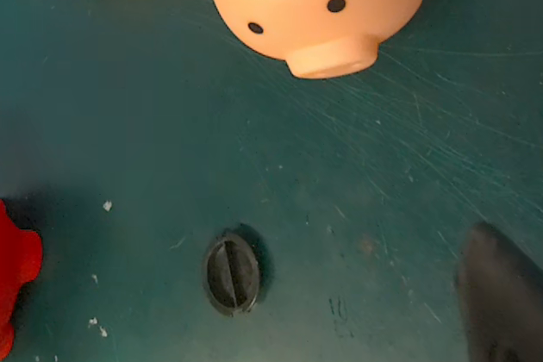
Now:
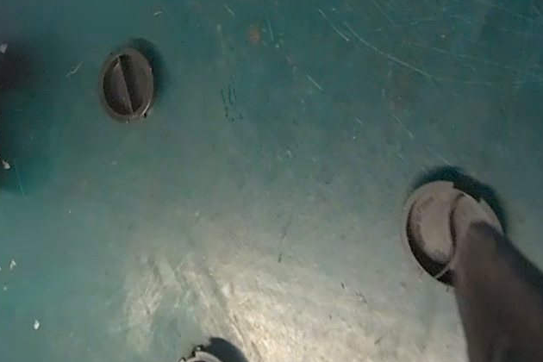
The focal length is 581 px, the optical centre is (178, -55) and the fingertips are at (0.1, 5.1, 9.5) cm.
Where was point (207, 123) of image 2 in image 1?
[314, 333]
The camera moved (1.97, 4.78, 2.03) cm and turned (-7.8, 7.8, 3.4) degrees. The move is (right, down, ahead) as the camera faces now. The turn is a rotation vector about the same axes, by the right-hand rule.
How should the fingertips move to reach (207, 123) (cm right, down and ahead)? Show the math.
In image 1: (314, 333)
Lens distortion: small, but non-square pixels can throw off triangulation
Estimated depth ≈ 28.1 cm
Right of the camera ≈ 1.4 cm
Down from the camera ≈ 8.1 cm
Offset = (right, down, depth) − fingertips = (1.4, 8.1, 28.1) − (0.1, 5.1, 9.5) = (1.3, 3.0, 18.6) cm
If I closed now, would that point be between the fingertips? no
